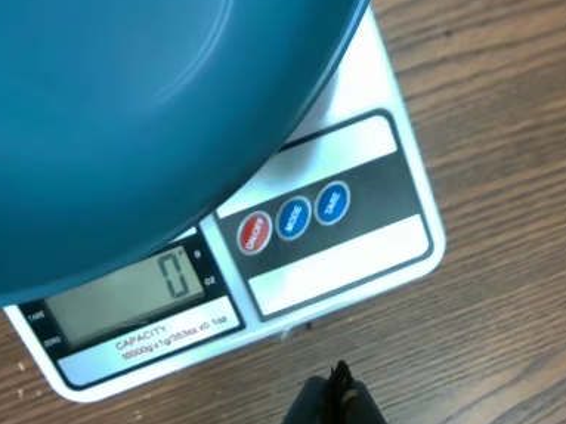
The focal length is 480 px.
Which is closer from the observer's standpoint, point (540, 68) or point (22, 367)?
point (540, 68)

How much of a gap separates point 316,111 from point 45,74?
82 mm

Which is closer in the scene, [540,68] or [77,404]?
[540,68]

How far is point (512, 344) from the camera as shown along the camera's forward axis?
0.184 metres

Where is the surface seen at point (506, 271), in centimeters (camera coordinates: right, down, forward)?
(8.9, 2.4, 18.2)

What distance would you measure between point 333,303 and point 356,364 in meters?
0.034

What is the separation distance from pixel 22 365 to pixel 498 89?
212mm

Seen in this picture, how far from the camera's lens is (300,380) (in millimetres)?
190

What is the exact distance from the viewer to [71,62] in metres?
0.153

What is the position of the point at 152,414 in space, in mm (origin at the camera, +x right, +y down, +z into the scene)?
(-51, 81, 195)

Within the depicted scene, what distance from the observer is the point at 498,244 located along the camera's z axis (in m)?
0.181

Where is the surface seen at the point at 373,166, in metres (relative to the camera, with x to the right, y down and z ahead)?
(0.031, -0.016, 0.163)

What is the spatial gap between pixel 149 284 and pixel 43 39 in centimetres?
8.2

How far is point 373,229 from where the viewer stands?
6.58 inches

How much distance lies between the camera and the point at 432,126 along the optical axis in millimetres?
180

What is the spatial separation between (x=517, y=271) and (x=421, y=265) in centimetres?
4.5

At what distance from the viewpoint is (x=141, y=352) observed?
0.580 feet

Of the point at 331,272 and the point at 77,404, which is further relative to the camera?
the point at 77,404

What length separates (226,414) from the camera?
19.3 cm

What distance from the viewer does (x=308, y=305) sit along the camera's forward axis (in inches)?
6.80

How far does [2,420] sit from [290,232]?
13.8 centimetres
